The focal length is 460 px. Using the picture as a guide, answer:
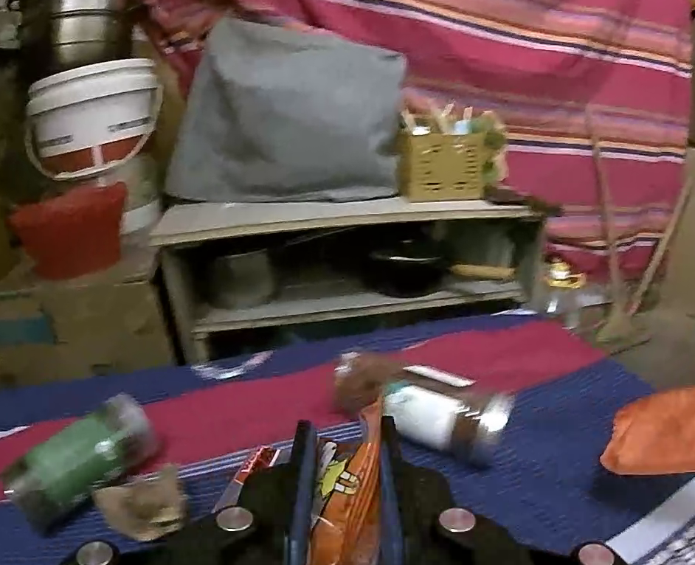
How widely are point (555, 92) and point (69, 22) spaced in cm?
130.4

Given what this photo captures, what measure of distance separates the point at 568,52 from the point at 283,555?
1487 millimetres

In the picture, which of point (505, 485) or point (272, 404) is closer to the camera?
point (505, 485)

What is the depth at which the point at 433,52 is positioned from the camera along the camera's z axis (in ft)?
3.529

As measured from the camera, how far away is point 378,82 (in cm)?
79.9

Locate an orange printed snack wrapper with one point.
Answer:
[325,560]

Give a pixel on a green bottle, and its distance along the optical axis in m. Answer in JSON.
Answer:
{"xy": [85, 456], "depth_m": 0.277}

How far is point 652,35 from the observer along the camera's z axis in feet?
3.838

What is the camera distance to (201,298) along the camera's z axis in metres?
0.908

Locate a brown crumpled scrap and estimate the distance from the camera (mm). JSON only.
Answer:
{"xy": [142, 502], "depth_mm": 259}

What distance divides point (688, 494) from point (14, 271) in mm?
1059

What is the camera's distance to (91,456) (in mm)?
280

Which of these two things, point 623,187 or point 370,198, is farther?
point 623,187

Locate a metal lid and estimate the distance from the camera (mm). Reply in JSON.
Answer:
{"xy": [494, 427], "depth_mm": 298}

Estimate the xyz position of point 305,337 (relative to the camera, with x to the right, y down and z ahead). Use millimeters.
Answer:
(-84, 111, 919)

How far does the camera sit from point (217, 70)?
2.540 feet

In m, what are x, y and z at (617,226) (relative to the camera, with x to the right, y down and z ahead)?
(0.949, -0.217, 1.401)

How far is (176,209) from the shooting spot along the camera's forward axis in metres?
0.901

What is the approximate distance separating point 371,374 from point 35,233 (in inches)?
24.37

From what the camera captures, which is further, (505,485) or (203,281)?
(203,281)

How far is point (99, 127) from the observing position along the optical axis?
0.776 meters
